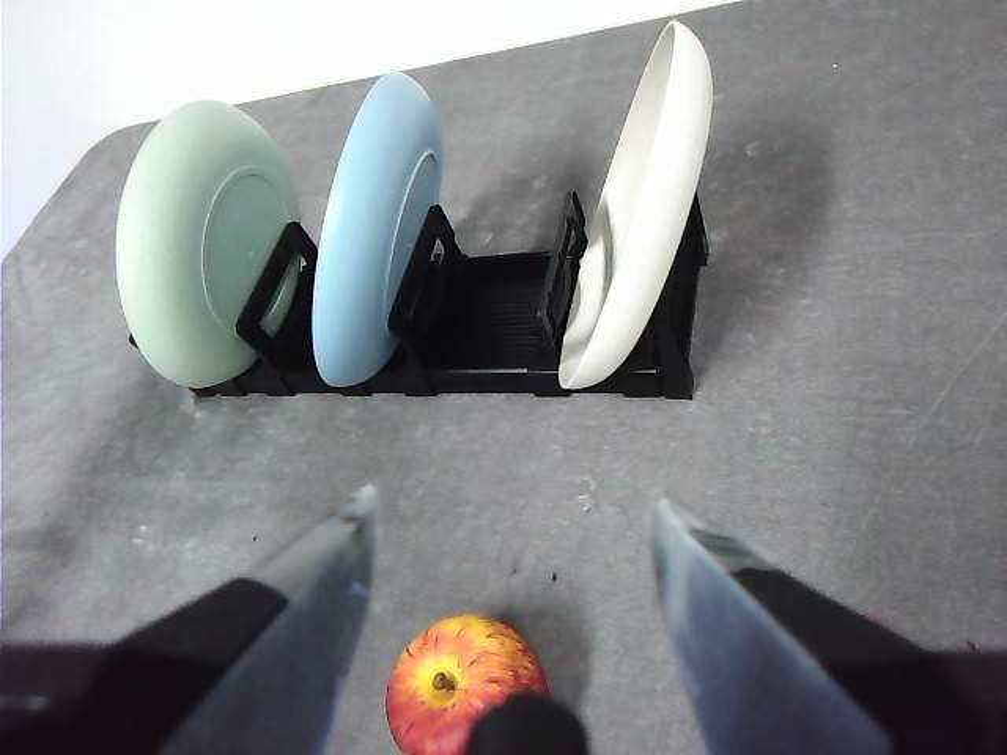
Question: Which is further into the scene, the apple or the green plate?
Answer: The green plate.

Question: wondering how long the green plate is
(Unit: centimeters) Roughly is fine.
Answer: Roughly 18 centimetres.

